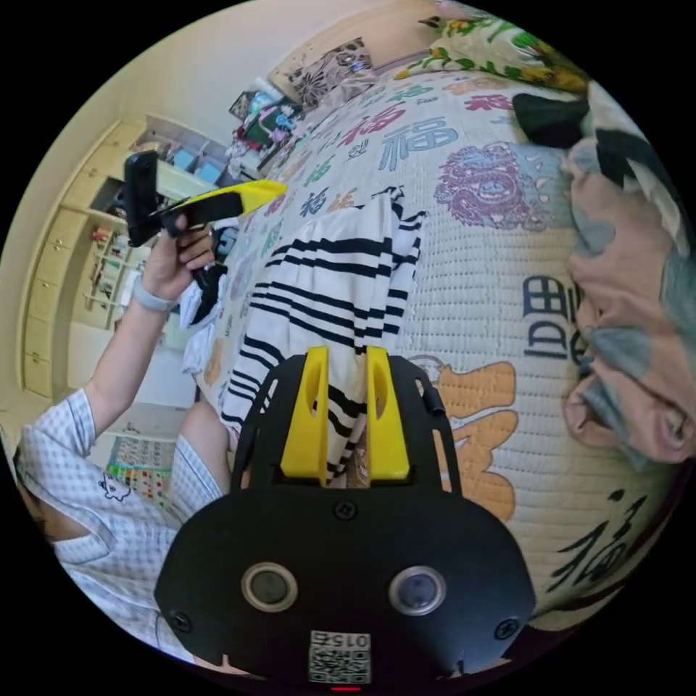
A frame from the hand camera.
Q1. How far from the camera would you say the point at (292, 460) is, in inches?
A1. 2.4 in

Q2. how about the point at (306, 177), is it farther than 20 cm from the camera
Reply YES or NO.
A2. YES

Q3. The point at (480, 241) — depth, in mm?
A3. 132 mm

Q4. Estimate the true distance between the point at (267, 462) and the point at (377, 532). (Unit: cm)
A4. 4.1 cm

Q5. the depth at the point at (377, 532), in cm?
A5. 3.9 cm

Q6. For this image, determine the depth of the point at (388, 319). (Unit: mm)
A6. 169 mm

